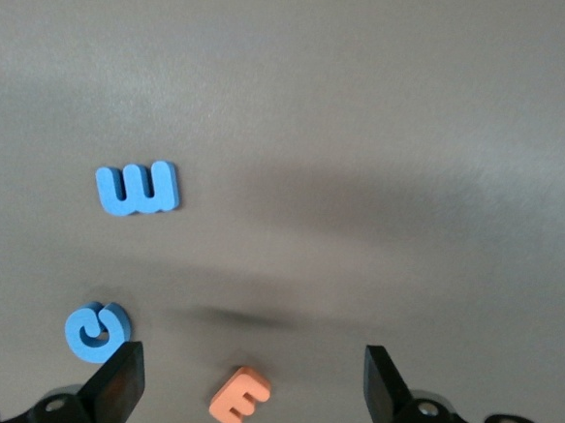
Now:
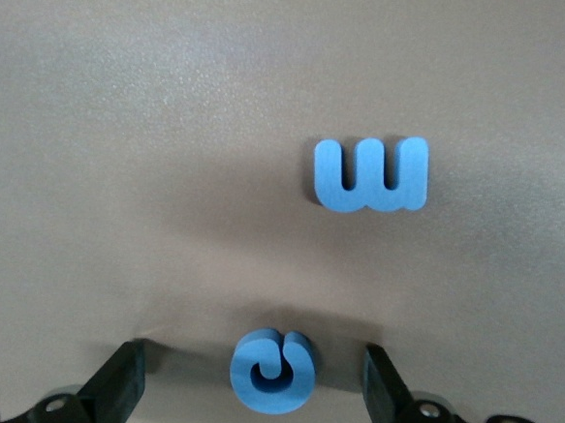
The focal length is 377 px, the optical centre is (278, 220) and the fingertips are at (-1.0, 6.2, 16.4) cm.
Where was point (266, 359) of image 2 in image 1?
[88, 323]
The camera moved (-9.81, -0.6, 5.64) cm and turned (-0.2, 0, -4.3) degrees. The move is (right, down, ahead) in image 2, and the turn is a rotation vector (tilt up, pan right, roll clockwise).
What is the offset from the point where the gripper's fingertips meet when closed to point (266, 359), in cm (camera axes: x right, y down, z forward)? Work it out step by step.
Match in image 1: (88, 323)
Lens distortion: small
Without the rotation = (88, 323) rotated by (0.2, 0, 4.3) degrees = (81, 307)
Disparity in x = 81 - 266 = -185 px
Pixels from centre = 81 - 278 = -197 px
Depth = (focal length * move right - pixels from centre * move ahead) / disparity = (377 * (-9.81) - (-197) * 5.64) / (-185) = (-3698.37 - (-1111.08)) / (-185) = -2587.29 / (-185) = 14.0 cm
Right of the camera = (x - centre x) * depth / focal length = (266 - 278) * 14.0 / 377 = -0.4 cm
Down from the camera = (y - centre y) * depth / focal length = (359 - 220) * 14.0 / 377 = 5.2 cm
From the fingertips = (right, down, depth) - fingertips = (-0.4, 5.2, 14.0) - (-1.0, 6.2, 16.4) = (0.6, -1.0, -2.4) cm
If I closed now, would that point be between the fingertips? maybe
